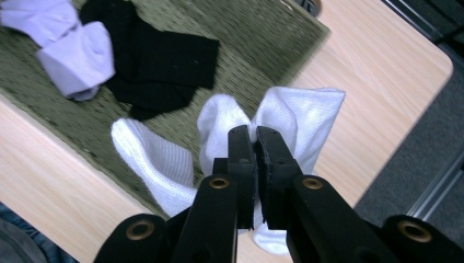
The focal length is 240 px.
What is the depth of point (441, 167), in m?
1.04
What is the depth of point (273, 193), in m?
0.08
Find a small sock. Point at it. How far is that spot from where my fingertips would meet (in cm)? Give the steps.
Where the fingertips would meet: at (250, 145), depth ≈ 11.2 cm
Small sock: at (76, 58), depth ≈ 33.1 cm
Ahead = object depth - fingertip depth = 33.1 - 11.2 = 21.9 cm
Right of the fingertips ≈ -22.7 cm
Down from the fingertips ≈ -10.8 cm
Distance = √(ahead² + right² + down²) = √(21.9² + (-22.7)² + (-10.8)²) = 33.3 cm
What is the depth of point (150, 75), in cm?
34.0
